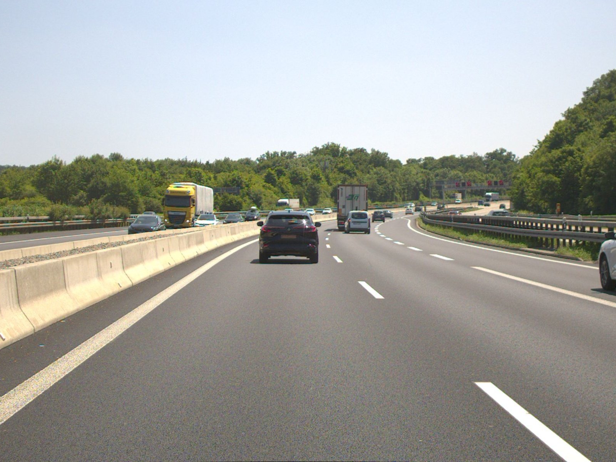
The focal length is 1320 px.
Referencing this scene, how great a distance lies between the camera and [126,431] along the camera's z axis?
905cm

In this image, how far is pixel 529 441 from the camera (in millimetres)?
8961

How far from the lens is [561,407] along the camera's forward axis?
10548 mm

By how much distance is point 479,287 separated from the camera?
90.3 feet

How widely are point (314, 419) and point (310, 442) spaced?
0.79 m

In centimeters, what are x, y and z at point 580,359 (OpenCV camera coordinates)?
(291, 136, 1410)

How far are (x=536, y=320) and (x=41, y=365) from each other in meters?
8.57

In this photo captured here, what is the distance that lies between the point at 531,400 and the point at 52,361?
5.05 meters

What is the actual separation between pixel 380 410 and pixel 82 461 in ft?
9.89

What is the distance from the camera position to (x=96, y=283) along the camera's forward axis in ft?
70.8

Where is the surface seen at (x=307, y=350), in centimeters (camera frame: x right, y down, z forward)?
(0, 131, 1458)

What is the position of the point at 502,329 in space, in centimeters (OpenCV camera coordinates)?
(260, 131, 1770)

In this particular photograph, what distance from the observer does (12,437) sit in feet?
29.6

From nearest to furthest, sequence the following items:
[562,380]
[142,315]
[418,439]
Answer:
[418,439] → [562,380] → [142,315]

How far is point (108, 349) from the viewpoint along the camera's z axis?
1464cm

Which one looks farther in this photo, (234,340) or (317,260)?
(317,260)

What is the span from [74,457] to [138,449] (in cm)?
45

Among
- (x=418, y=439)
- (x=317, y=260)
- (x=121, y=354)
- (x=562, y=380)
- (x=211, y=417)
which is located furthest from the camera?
(x=317, y=260)

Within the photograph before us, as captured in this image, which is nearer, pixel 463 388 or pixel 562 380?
pixel 463 388

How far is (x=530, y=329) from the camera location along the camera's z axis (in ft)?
58.0

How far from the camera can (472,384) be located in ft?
39.2

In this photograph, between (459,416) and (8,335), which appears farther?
(8,335)

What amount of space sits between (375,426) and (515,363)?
424 centimetres
